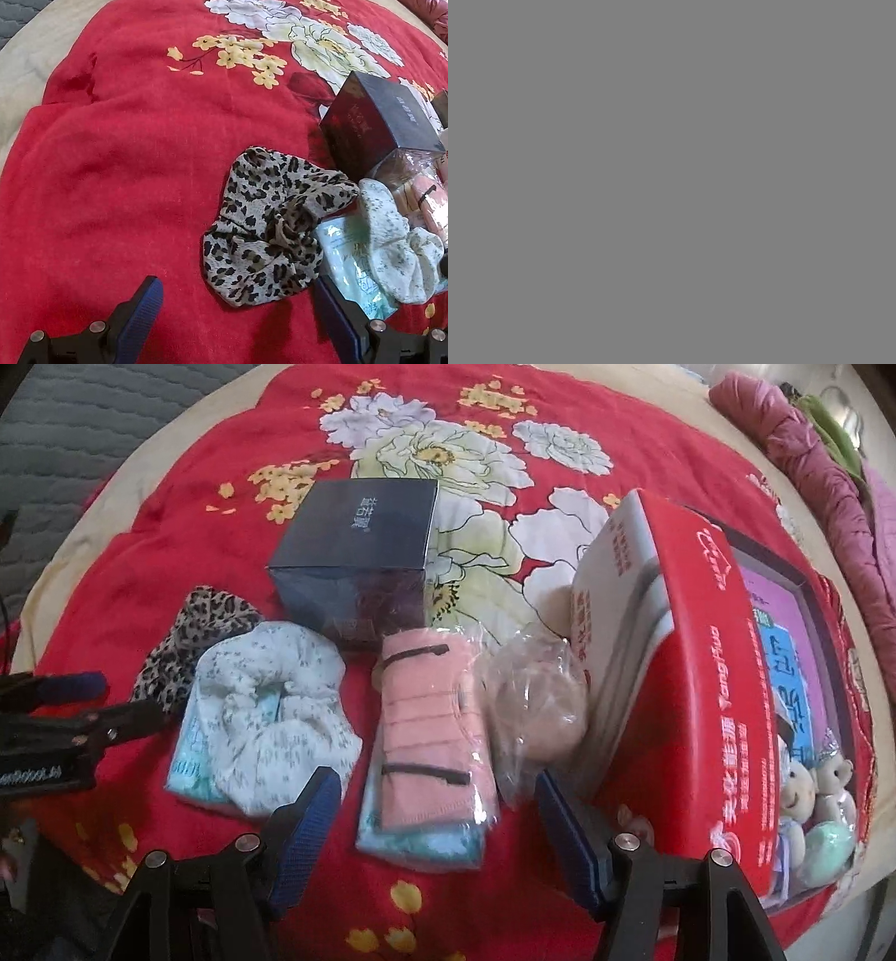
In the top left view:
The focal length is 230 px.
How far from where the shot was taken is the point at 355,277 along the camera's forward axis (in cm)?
10.8

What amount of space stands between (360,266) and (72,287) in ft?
0.592

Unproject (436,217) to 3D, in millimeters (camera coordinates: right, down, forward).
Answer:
(174, 21, 129)

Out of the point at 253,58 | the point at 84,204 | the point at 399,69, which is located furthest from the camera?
the point at 399,69

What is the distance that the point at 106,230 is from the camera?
0.432ft

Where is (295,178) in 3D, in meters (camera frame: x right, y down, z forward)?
(0.049, -0.003, 0.153)

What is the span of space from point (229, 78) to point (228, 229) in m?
0.133

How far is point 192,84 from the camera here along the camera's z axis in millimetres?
182

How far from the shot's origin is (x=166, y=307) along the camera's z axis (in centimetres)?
11.6

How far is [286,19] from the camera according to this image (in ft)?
0.880

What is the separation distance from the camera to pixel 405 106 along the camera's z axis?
0.443ft

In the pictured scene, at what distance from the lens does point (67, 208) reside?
0.135 m

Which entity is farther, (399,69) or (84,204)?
(399,69)

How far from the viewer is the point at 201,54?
8.00 inches

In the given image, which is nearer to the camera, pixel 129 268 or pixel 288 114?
pixel 129 268

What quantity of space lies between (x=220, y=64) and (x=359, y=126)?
0.133 meters

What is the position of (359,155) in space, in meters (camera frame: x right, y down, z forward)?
(0.100, -0.022, 0.152)

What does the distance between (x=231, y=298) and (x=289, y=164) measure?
94 millimetres

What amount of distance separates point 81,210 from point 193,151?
0.284 feet

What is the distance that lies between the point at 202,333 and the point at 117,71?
0.722 feet

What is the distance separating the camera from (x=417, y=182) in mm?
148

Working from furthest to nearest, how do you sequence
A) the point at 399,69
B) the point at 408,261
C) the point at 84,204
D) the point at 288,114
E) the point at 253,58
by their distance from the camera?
the point at 399,69 > the point at 253,58 > the point at 288,114 > the point at 84,204 > the point at 408,261

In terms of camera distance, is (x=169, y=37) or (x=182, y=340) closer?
(x=182, y=340)
